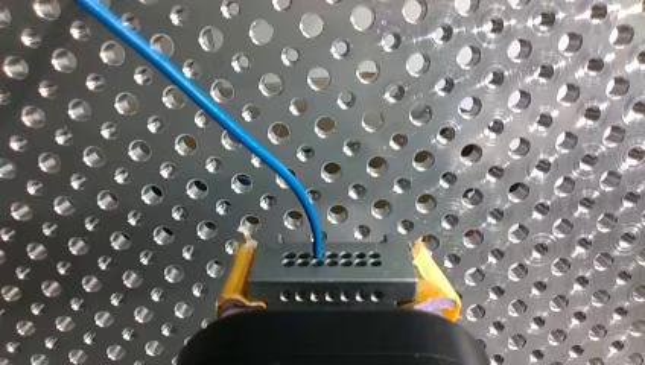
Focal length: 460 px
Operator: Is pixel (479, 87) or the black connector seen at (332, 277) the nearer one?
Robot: That would be the black connector seen at (332, 277).
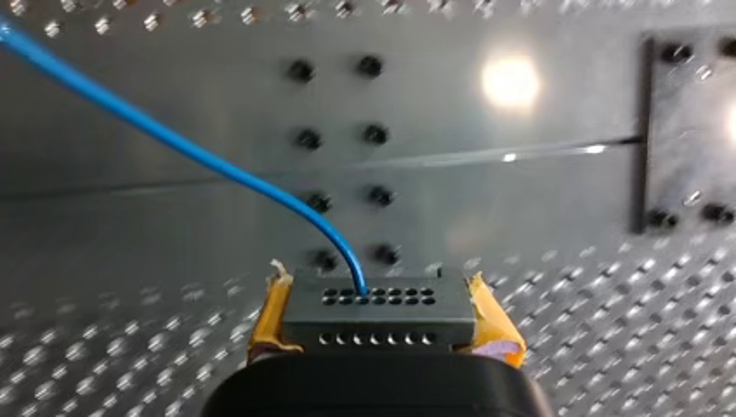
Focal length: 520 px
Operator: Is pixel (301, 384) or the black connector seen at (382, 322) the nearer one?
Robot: That would be pixel (301, 384).
